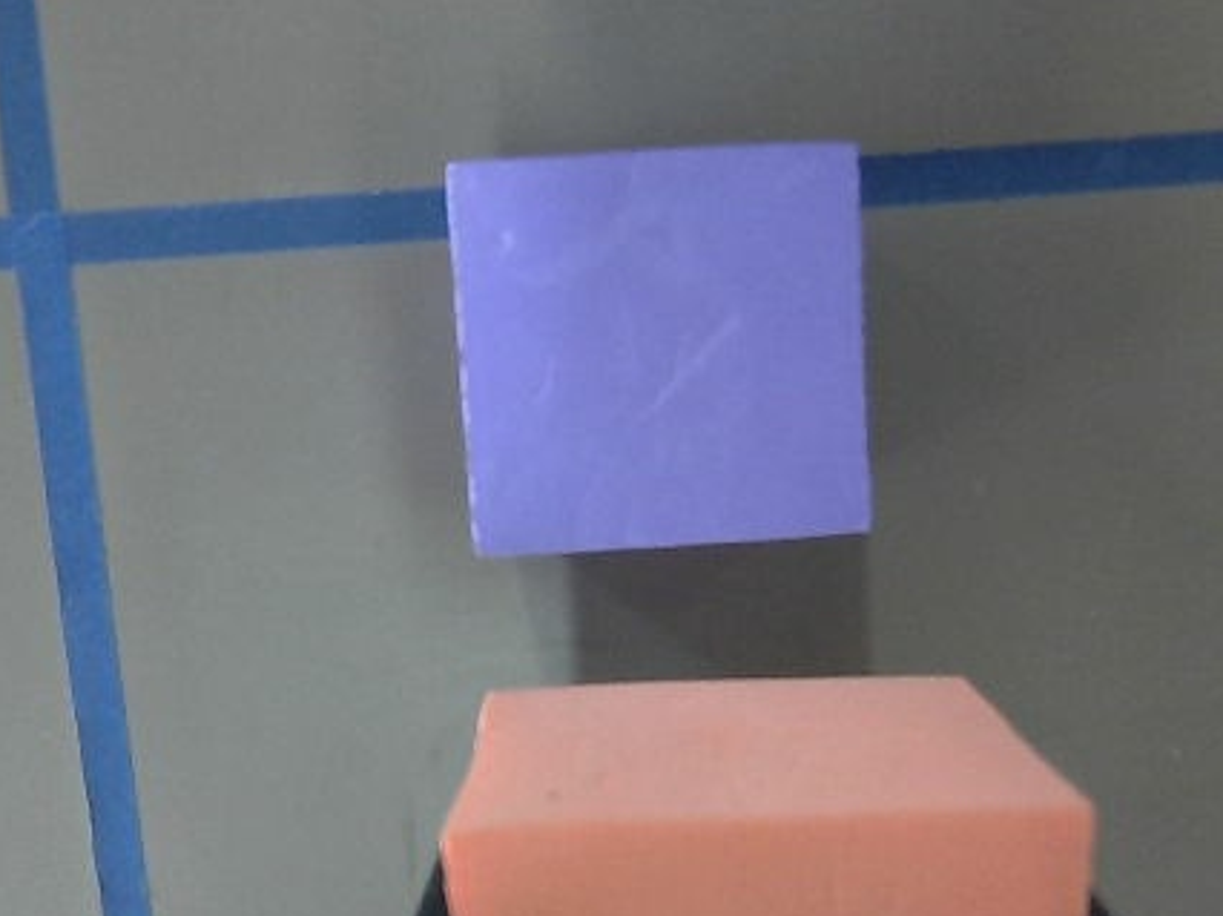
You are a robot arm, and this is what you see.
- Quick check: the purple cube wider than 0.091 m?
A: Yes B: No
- B
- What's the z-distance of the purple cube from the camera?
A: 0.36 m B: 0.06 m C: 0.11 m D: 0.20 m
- D
